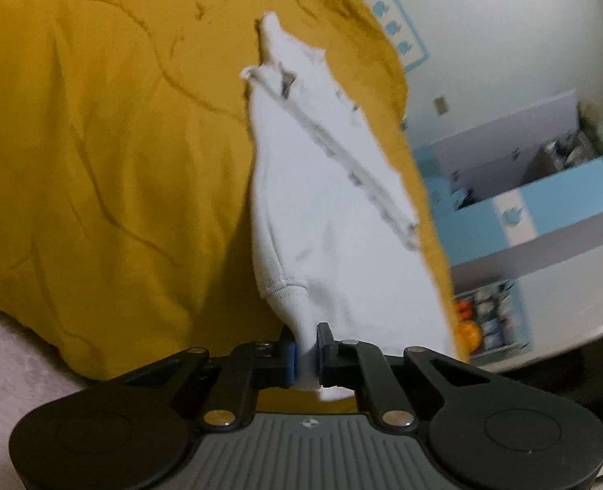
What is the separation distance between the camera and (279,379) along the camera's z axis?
0.313 feet

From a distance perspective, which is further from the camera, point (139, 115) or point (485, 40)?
point (485, 40)

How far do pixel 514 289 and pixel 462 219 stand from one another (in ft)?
2.37

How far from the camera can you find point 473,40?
1.65 meters

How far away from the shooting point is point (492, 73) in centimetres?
181.5

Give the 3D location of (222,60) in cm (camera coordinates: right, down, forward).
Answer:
(-7.8, -18.1, 25.2)

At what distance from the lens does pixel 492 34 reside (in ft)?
5.05

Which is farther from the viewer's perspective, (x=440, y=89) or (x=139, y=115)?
(x=440, y=89)

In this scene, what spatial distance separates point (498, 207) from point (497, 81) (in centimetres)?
110.7

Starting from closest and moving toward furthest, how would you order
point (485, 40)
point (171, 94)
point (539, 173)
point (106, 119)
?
point (106, 119)
point (171, 94)
point (485, 40)
point (539, 173)

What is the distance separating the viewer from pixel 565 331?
1.62 metres

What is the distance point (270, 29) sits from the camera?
37.6cm

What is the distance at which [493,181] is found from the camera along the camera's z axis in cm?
223.3

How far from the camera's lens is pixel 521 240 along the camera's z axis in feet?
5.33

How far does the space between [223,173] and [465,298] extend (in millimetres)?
2282

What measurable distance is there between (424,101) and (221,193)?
101.03 inches

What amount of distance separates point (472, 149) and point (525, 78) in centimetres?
87.8

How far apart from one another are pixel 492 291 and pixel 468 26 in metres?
2.01

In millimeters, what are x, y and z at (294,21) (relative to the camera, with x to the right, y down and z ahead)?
(-22, -561, 617)

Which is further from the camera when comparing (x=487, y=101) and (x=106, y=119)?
(x=487, y=101)

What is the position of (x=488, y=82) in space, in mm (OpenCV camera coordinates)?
(1513, -1359, 1889)

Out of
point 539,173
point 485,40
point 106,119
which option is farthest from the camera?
point 539,173

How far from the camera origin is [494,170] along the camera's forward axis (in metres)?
2.14
